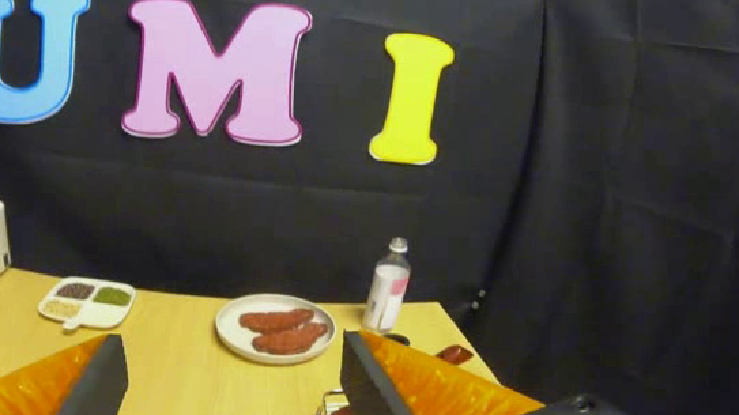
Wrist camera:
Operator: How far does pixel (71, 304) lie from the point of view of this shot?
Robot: 60.4 centimeters.
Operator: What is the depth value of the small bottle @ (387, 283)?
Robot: 76.0 centimeters.
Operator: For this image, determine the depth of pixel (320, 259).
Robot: 96.9 centimeters.
